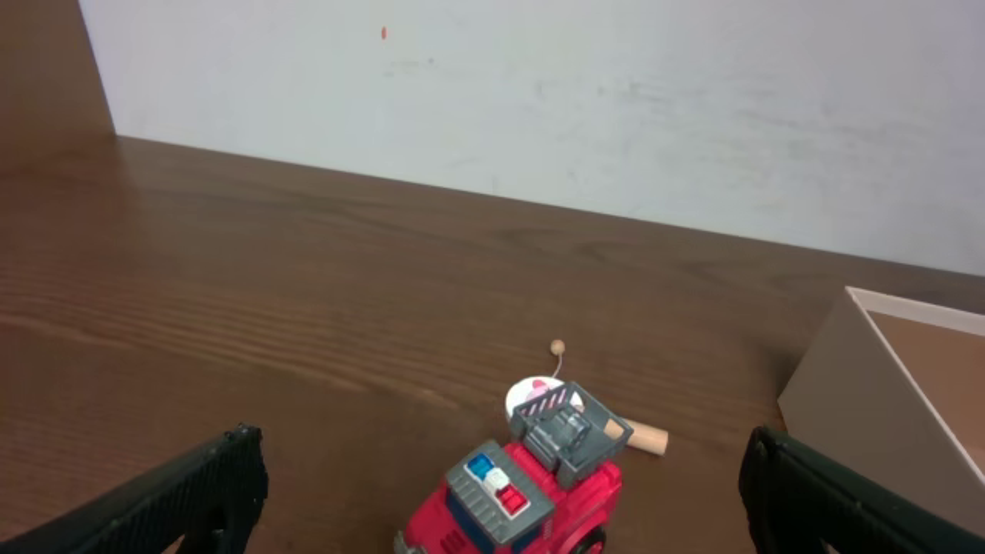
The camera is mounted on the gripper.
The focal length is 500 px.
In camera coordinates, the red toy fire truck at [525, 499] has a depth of 0.196 metres.
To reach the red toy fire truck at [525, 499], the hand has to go right.
